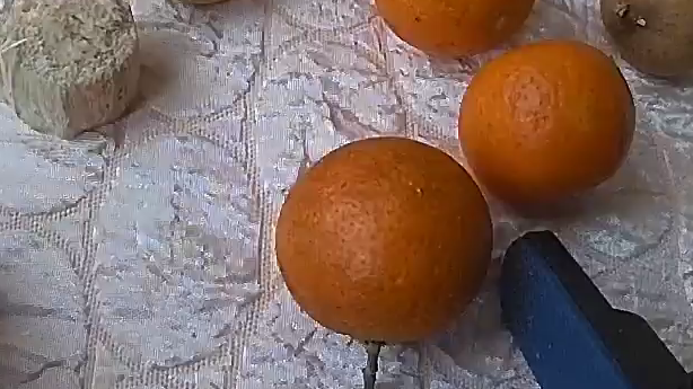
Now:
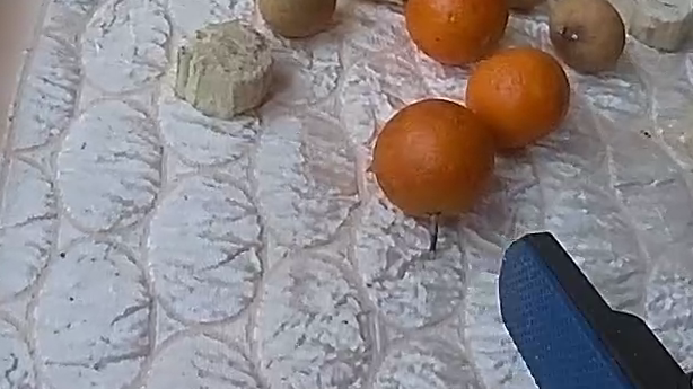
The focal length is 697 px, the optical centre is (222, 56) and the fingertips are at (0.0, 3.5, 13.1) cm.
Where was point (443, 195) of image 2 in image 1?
[385, 324]
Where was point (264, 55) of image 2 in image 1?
[123, 39]
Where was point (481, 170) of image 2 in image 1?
[465, 278]
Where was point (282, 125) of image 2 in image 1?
[151, 153]
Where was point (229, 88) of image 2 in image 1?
[56, 95]
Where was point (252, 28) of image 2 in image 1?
out of view
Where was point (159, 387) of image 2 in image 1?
out of view
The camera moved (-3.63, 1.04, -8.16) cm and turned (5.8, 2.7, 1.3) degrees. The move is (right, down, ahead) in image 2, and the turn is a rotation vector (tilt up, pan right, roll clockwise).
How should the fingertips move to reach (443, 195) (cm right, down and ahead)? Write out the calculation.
In image 1: (385, 324)
Lens distortion: significant, but it mostly cancels in the depth
Corrected for the turn = (385, 324) rotated by (-5.8, -2.7, -1.3) degrees = (364, 402)
Shift in y = 402 − 195 = 207 px
Pixels from centre = 402 − 56 = 346 px
Depth = (focal length × move down − pixels from centre × move ahead) ÷ shift = (697 × 1.04 − 346 × (-8.16)) ÷ 207 = (724.88 − (-2823.36)) ÷ 207 = 3548.24 ÷ 207 = 17.1 cm
Right of the camera ≈ 5.7 cm
Down from the camera ≈ 3.6 cm
Offset = (right, down, depth) − fingertips = (5.7, 3.6, 17.1) − (0.0, 3.5, 13.1) = (5.7, 0.1, 4.0) cm
Would closing now pinch that exact spot? no
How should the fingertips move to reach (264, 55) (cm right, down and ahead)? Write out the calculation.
In image 1: (123, 39)
Lens distortion: small
Corrected for the turn = (123, 39) rotated by (-5.8, -2.7, -1.3) degrees = (89, 112)
Shift in x = 89 − 264 = -175 px
Pixels from centre = 89 − 222 = -133 px
Depth = (focal length × move right − pixels from centre × move ahead) ÷ shift = (697 × (-3.63) − (-133) × (-8.16)) ÷ (-175) = (-2530.11 − 1085.28) ÷ (-175) = -3615.39 ÷ (-175) = 20.7 cm
Right of the camera = (x − centre x) × depth ÷ focal length = (264 − 222) × 20.7 ÷ 697 = 1.2 cm
Down from the camera = (y − centre y) × depth ÷ focal length = (55 − 56) × 20.7 ÷ 697 = 0.0 cm
Offset = (right, down, depth) − fingertips = (1.2, 0.0, 20.7) − (0.0, 3.5, 13.1) = (1.2, -3.5, 7.6) cm
Would closing now pinch that exact spot? no
